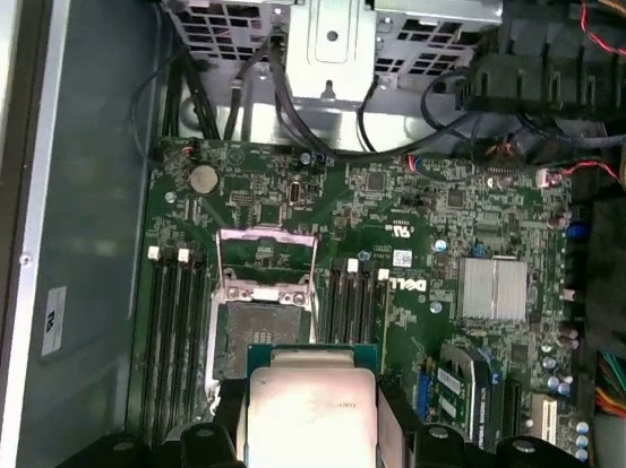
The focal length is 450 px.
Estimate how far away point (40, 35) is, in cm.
17.6
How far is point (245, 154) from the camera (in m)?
0.326
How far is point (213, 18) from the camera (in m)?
0.275
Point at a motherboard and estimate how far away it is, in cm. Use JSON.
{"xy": [422, 258], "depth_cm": 32.0}
